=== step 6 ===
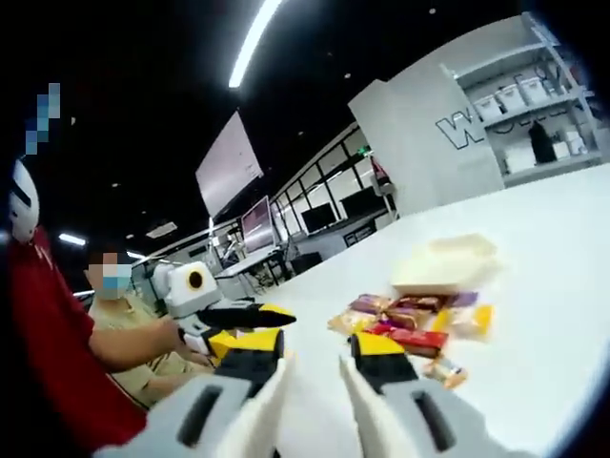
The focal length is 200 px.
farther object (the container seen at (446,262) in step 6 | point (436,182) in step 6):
point (436,182) in step 6
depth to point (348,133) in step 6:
11 ft
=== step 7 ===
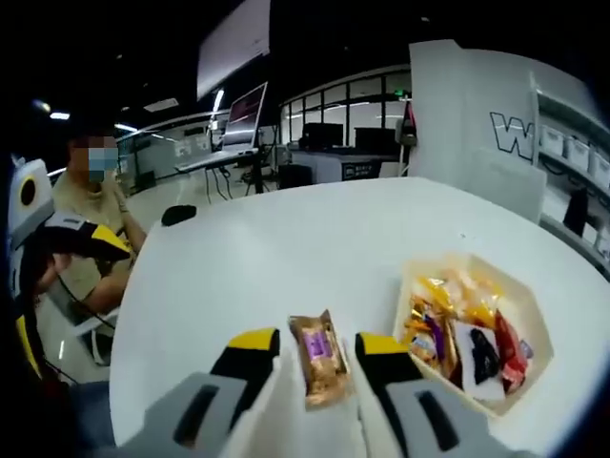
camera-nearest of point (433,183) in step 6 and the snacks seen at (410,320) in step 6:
the snacks seen at (410,320) in step 6
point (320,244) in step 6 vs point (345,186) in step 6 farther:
point (345,186) in step 6
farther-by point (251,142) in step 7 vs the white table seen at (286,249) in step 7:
1 ft
